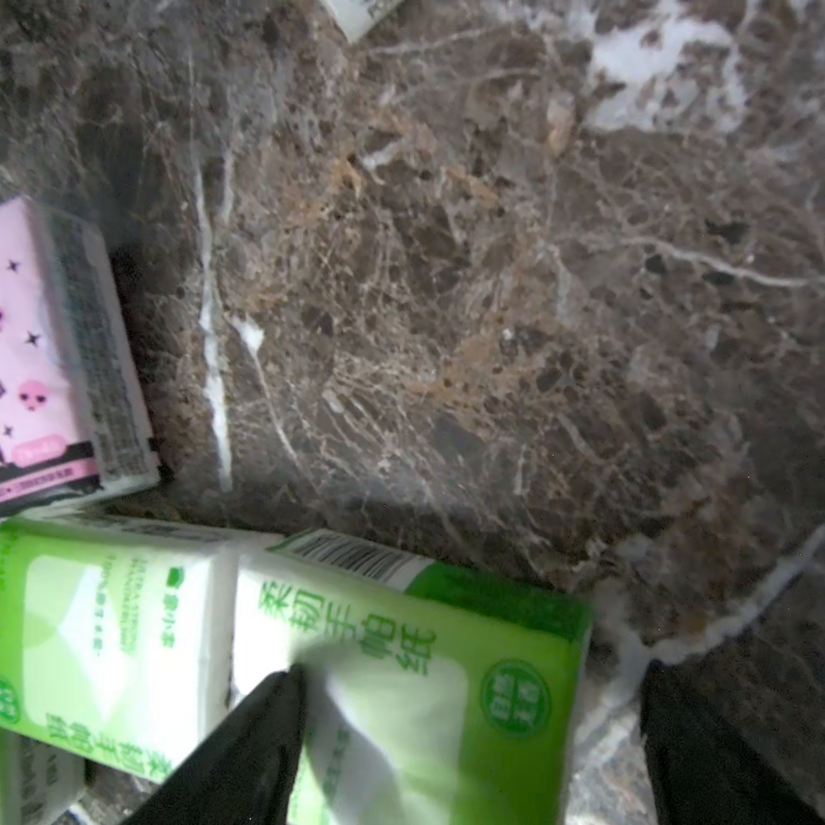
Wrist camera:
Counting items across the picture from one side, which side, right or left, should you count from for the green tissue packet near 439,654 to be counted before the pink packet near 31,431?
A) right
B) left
A)
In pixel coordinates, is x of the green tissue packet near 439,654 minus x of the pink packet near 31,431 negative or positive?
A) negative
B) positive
B)
